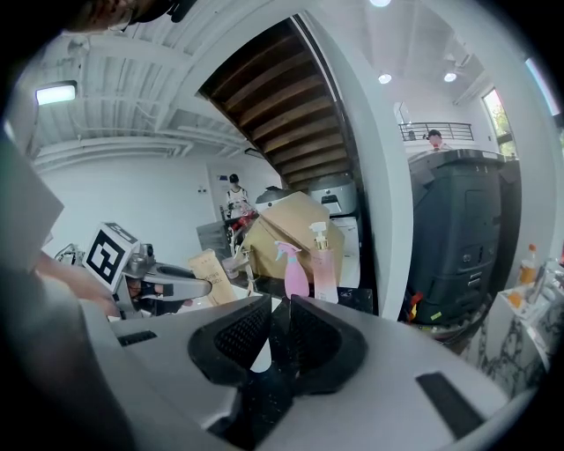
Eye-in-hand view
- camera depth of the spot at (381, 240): 0.802 meters
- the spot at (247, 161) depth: 3.401 meters
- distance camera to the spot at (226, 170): 2.918 meters
